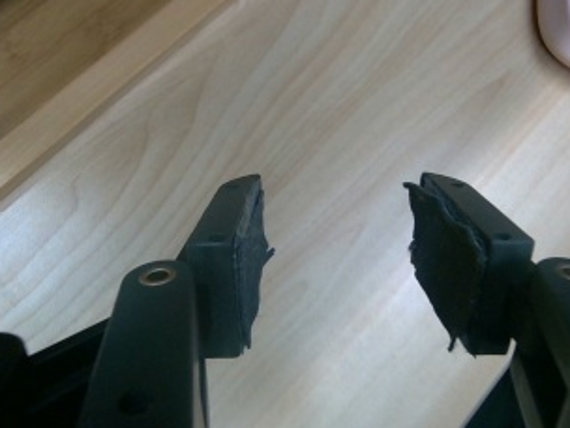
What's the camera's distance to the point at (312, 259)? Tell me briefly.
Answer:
Maybe 23.6 cm.
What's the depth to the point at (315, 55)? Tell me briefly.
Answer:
25.6 cm from the camera.
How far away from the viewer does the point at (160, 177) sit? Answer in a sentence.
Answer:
The point at (160, 177) sits about 23.6 cm away.
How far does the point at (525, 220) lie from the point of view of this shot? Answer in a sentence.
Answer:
The camera is 25.3 cm from the point at (525, 220).
